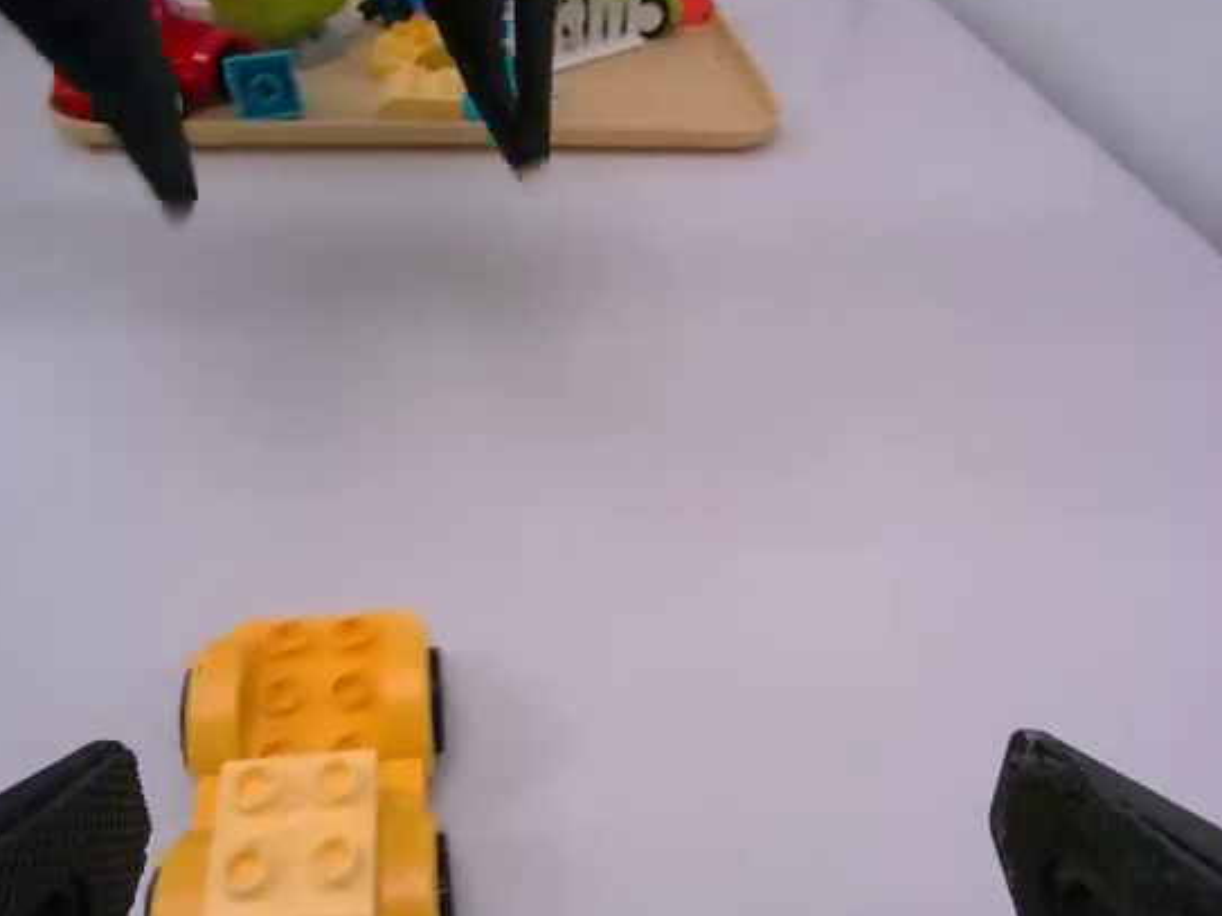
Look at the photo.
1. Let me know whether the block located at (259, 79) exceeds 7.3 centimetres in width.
Nope
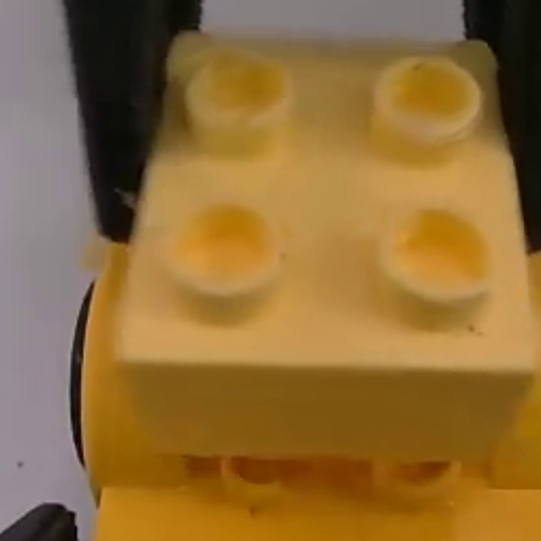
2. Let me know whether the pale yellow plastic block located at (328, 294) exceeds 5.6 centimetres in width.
Nope
